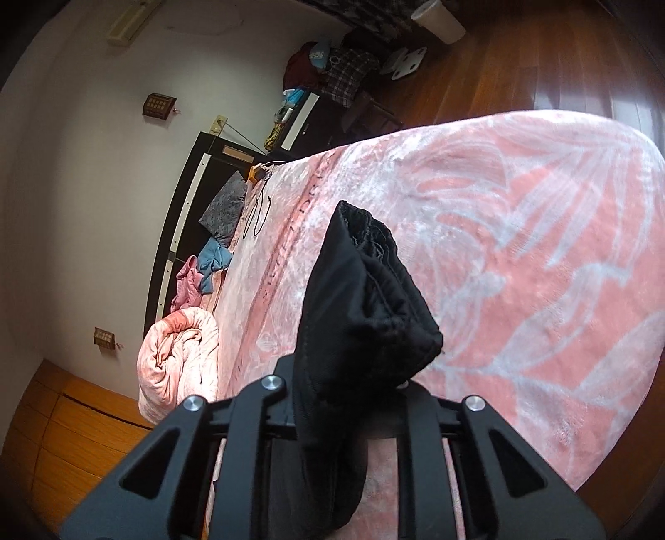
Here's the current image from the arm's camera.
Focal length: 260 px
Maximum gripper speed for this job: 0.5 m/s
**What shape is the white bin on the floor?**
Roughly cylindrical

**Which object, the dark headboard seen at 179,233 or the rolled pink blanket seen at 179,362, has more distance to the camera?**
The dark headboard

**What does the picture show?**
A gripper holds a piece of black fabric above a bed in a bedroom.

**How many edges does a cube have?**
A cube has 12 edges.

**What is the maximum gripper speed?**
The maximum gripper speed is 0.5 m/s.

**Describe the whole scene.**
The view is a tilted, wide-angle look at a bedroom with a large bed under a patterned cover. A dark gripper in the foreground has black folded fabric between its jaws. Bunched bedding and pillows lie near the headboard, and a shiny wooden floor is visible beyond the bed.

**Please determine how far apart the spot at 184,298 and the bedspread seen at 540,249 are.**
195 cm

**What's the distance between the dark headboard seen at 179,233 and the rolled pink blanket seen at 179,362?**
119 cm

